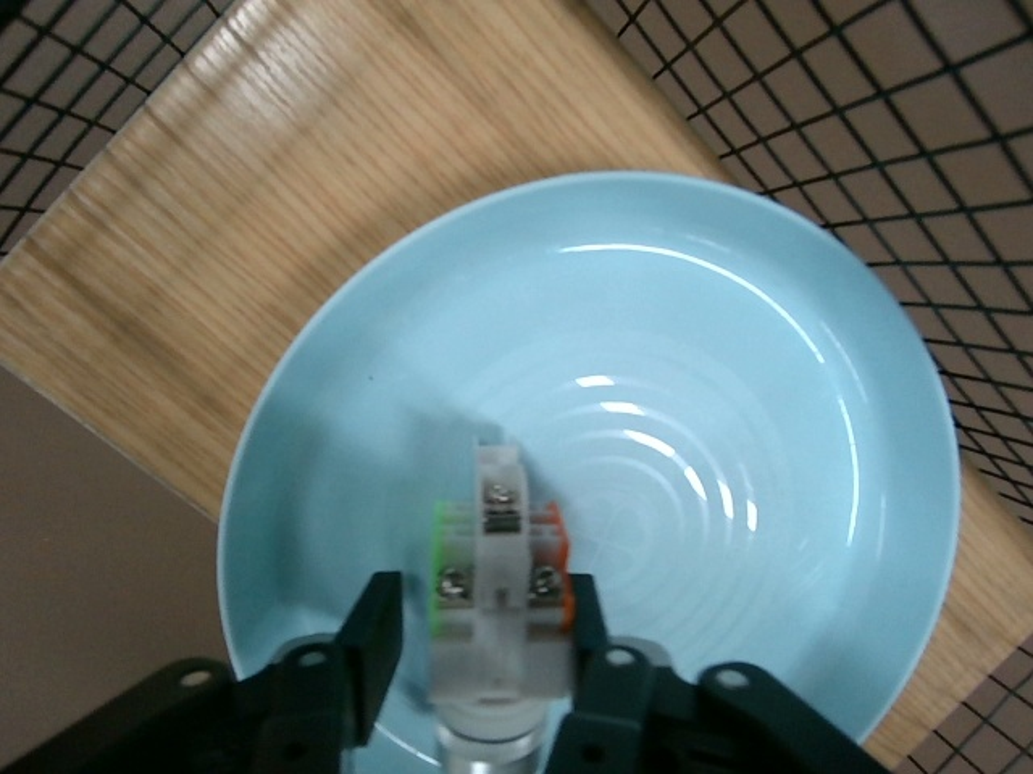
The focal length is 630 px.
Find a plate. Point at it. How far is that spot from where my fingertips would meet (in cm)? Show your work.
Where the fingertips would meet: at (482, 630), depth: about 16.4 cm
Plate: at (727, 405), depth: about 16.4 cm
Forward = object depth - fingertip depth = 16.4 - 16.4 = 0.0 cm
Right of the fingertips: about 6.4 cm
Down from the fingertips: about -5.9 cm
Total distance = sqrt(forward^2 + right^2 + down^2) = sqrt(0.0^2 + 6.4^2 + (-5.9)^2) = 8.7 cm
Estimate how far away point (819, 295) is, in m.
0.152
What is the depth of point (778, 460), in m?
0.169
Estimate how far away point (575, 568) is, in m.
0.168
